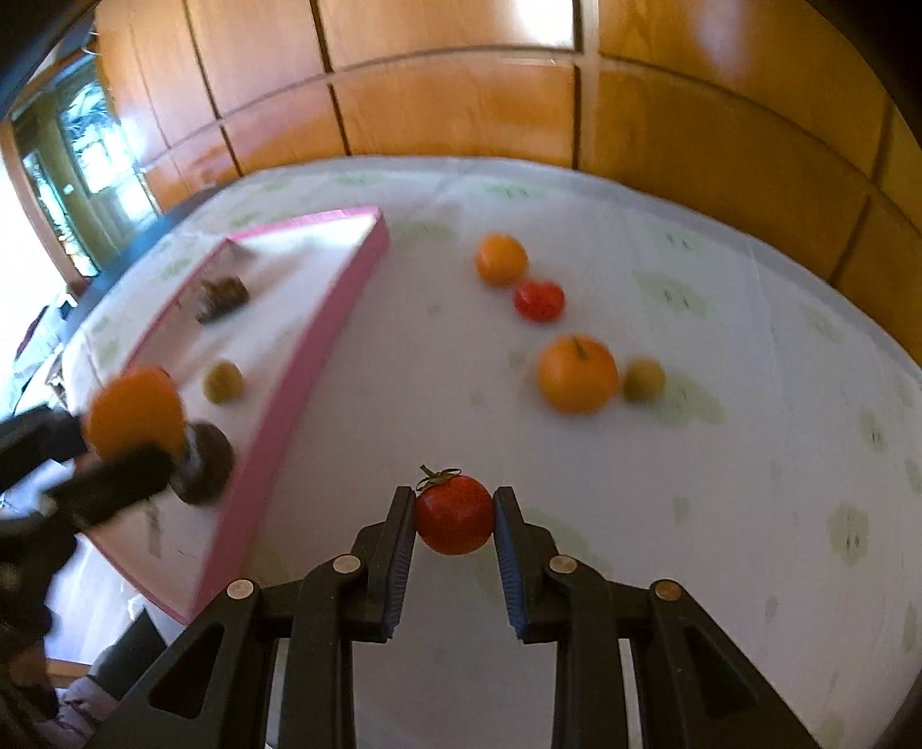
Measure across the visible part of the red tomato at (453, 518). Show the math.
Actual span ~ 2.9 cm
Edge pixels: (450, 555), (458, 469)
Span in pixels = sqrt((458 - 450)**2 + (555 - 469)**2) = 86 px
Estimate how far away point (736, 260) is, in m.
0.25
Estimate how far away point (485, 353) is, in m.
0.20
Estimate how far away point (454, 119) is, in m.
0.37
